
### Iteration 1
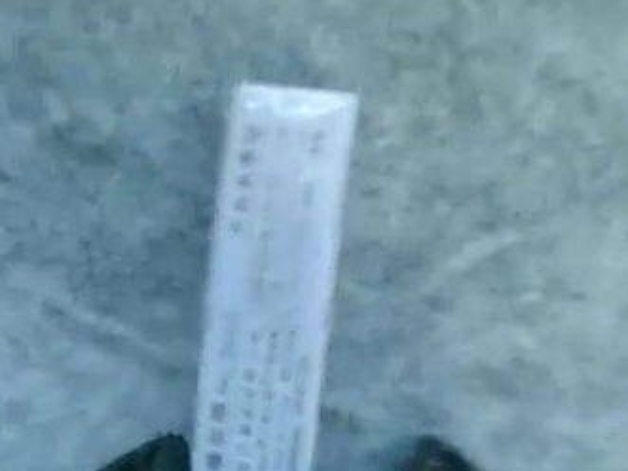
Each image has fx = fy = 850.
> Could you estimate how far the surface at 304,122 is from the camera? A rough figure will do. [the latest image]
5 in, roughly.

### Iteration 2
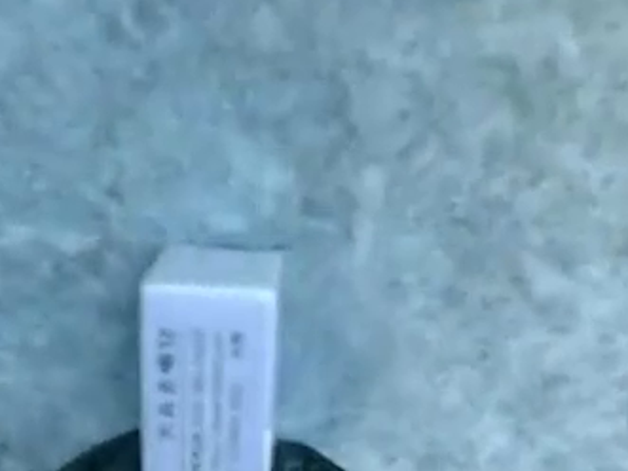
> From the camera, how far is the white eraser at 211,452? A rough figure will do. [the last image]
The depth is 4 in.
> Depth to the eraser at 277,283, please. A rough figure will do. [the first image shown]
Estimated at 5 in.

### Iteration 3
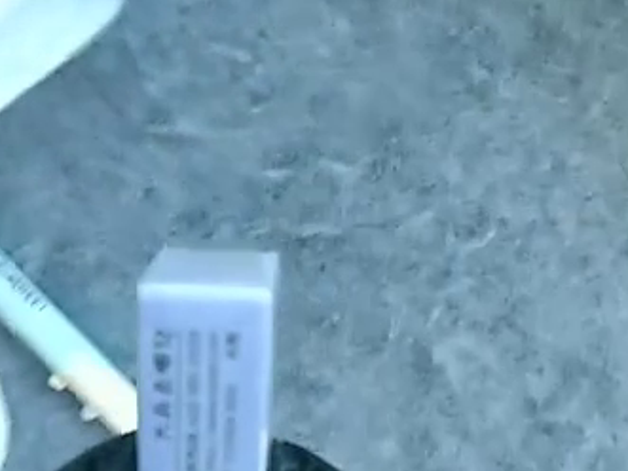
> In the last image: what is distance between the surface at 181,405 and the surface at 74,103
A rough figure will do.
I'd say 5 in.

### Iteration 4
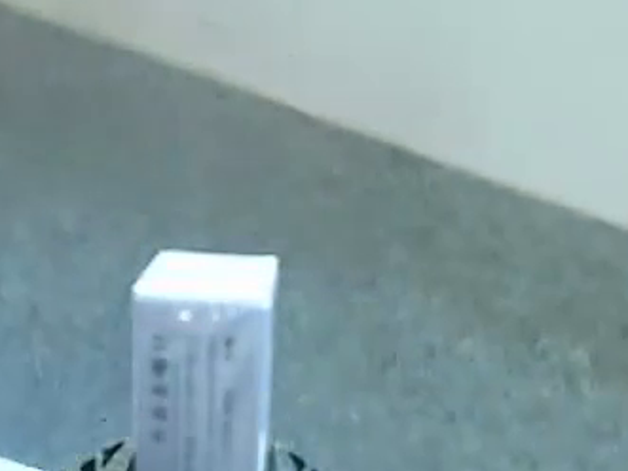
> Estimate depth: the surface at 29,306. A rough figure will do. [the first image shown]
The camera is 5 in from the surface at 29,306.
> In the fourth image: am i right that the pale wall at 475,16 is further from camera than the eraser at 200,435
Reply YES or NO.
YES.
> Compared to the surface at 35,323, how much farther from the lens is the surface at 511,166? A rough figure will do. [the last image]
3 in, approximately.
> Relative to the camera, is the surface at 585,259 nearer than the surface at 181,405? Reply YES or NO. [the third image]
NO.
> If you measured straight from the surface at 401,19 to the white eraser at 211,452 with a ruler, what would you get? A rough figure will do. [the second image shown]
They're about 2 in apart.
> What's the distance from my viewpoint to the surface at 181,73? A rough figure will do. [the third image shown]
The camera is 9 in from the surface at 181,73.
